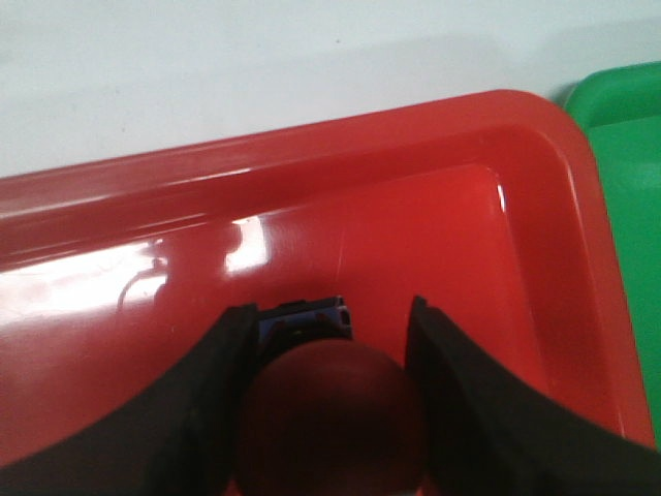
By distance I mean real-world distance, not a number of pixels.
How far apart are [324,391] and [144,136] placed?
12.7 cm

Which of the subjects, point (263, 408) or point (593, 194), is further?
point (593, 194)

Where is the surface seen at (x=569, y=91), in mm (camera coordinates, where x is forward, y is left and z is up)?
(230, -107, 60)

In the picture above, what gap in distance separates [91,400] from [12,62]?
119 mm

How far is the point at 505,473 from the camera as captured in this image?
6.8cm

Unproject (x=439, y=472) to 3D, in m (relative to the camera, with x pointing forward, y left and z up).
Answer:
(0.096, -0.020, -0.046)

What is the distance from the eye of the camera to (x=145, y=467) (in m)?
0.062

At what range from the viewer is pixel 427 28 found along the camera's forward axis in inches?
8.43

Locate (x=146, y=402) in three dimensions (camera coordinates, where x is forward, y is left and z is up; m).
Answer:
(0.079, 0.029, -0.027)

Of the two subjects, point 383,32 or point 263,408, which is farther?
point 383,32

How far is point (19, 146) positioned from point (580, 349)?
0.220 m

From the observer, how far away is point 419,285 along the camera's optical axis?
20.8 cm

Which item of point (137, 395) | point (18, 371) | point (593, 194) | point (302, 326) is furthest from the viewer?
point (593, 194)

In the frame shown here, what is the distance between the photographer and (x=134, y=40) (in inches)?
7.28

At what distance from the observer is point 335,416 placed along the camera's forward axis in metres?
0.094

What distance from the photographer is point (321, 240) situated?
19.8 centimetres

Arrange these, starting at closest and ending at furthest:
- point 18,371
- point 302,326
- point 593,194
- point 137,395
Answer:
point 137,395, point 302,326, point 18,371, point 593,194

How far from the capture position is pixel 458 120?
0.183 metres

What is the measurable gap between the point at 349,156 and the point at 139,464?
0.413 ft

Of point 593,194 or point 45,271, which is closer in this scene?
point 45,271

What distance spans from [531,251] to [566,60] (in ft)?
0.292

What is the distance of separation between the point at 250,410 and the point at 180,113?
0.405ft

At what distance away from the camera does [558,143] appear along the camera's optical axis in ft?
0.644
